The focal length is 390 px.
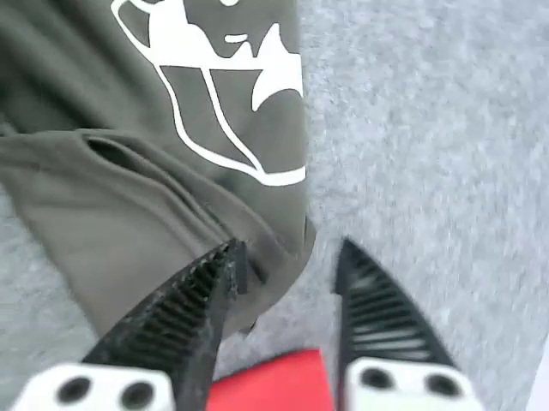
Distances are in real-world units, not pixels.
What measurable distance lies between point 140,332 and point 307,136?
140 millimetres

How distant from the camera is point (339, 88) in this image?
0.656 ft

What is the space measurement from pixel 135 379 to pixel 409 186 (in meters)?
0.199

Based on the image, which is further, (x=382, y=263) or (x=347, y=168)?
(x=382, y=263)

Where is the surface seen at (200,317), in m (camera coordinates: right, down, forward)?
(-0.017, 0.029, 0.096)

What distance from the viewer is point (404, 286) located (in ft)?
0.862

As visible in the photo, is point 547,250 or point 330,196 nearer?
point 330,196

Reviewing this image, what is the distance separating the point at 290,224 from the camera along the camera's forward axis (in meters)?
0.210

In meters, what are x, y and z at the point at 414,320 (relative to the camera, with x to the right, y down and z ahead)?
(0.033, 0.028, 0.090)

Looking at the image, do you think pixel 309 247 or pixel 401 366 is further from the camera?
pixel 309 247

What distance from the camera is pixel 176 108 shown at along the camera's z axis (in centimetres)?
17.8

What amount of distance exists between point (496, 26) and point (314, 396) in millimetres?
240

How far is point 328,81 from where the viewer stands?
0.197 meters

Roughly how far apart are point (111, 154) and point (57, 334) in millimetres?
103

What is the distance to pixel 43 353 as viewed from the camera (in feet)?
0.665

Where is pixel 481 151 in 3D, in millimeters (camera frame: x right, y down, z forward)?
(131, -30, 241)

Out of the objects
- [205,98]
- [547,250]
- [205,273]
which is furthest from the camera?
[547,250]

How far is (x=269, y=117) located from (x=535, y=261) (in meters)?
0.239

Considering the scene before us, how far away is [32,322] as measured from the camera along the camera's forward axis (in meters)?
0.196

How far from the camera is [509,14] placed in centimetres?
21.5

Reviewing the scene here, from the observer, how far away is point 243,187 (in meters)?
0.196

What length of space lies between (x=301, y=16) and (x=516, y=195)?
7.49 inches

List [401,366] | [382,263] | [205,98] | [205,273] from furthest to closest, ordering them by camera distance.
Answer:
[382,263]
[205,98]
[205,273]
[401,366]
